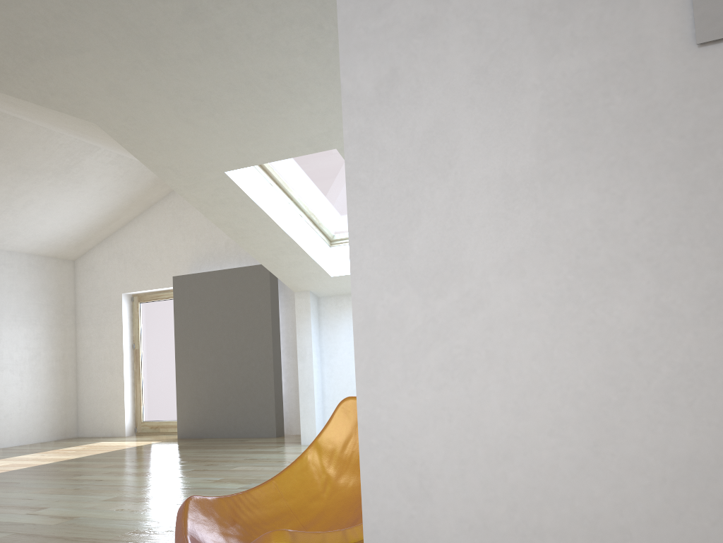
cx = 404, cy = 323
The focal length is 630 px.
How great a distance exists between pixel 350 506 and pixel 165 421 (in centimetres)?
828

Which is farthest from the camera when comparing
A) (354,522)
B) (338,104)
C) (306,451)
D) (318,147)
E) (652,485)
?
(318,147)

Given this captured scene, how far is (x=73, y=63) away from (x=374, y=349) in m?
4.47

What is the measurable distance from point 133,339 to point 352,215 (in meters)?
9.80

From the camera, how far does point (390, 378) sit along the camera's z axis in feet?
2.39

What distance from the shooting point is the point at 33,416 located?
29.8 ft

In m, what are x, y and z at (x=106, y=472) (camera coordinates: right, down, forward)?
(-2.71, 1.35, 5.69)

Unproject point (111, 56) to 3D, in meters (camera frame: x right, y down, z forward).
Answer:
(-1.92, -1.75, 4.11)

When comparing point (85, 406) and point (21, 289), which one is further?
point (85, 406)

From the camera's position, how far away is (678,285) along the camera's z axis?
2.01 ft

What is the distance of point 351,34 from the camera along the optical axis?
768 mm

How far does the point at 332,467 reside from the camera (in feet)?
6.35

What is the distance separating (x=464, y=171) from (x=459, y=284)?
13 cm

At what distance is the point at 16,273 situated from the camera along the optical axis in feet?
29.6

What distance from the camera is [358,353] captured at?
2.45 ft

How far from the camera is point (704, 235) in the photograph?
61cm

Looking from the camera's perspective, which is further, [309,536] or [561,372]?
[309,536]

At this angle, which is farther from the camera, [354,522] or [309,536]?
[354,522]

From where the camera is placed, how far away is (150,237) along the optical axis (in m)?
9.34

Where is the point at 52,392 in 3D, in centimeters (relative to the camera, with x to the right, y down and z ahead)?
(-529, 104, 940)

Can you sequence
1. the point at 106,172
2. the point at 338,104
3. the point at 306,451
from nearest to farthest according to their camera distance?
the point at 306,451, the point at 338,104, the point at 106,172

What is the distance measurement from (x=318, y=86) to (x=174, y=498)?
9.68 feet

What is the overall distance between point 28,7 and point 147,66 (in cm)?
71
